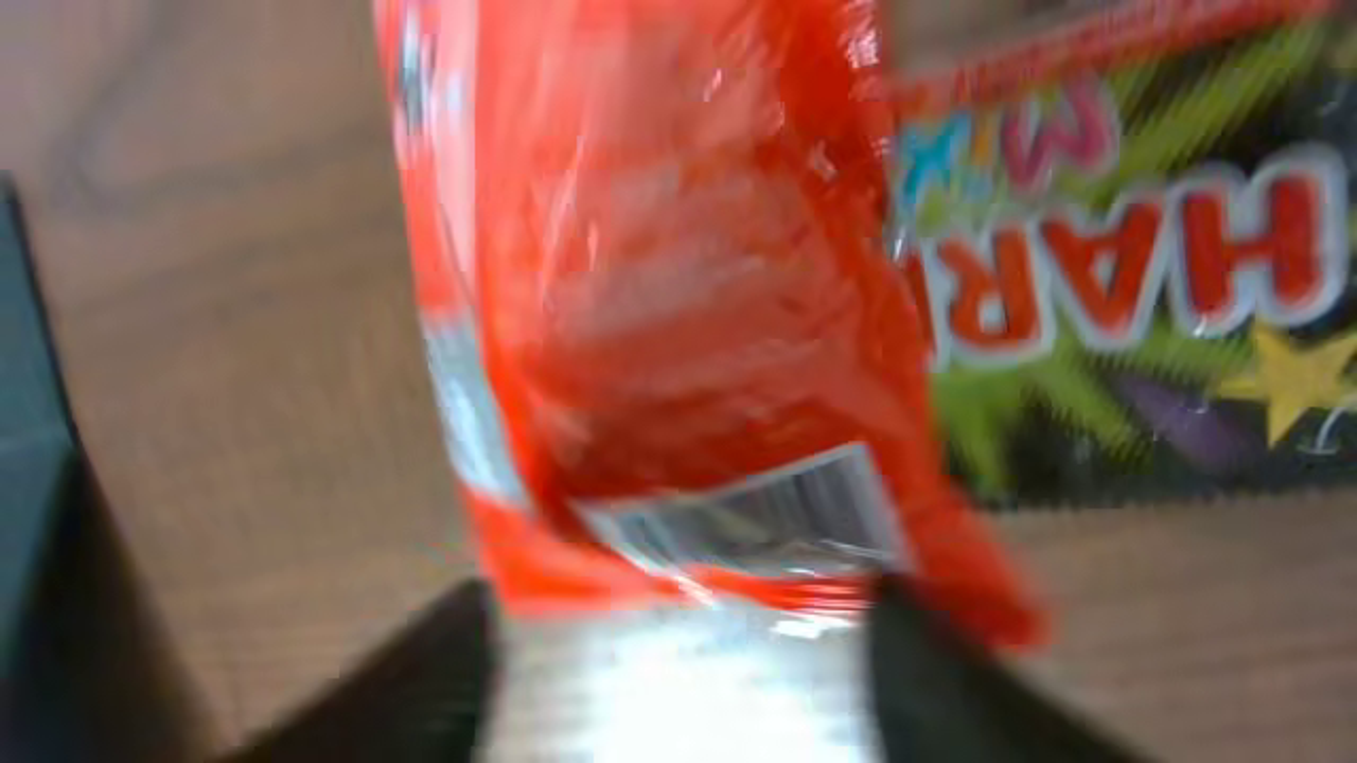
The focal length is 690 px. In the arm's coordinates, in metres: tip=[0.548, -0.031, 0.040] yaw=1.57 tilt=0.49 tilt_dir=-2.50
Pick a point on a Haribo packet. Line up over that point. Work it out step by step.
Haribo packet: at (1126, 297)
Where the gripper would land: (742, 541)
Offset right in the image: about 0.063 m
Offset up in the image: about 0.047 m
Image right, in the arm's axes = (cos(yaw), sin(yaw)) = (cos(1.57), sin(1.57)) = (0.001, 1.000)
Image up, in the arm's axes = (-sin(yaw), cos(yaw)) = (-1.000, 0.001)
Move = offset right * image right + offset up * image up = 0.063 * (0.001, 1.000) + 0.047 * (-1.000, 0.001) = (-0.047, 0.063) m
Goal = tip + move = (0.548, -0.031) + (-0.047, 0.063) = (0.501, 0.032) m
Length of the move = sqrt((-0.047)^2 + 0.063^2) = 0.079 m
Lined up before the move (within 0.02 m)? 0.079 >= 0.02, so no
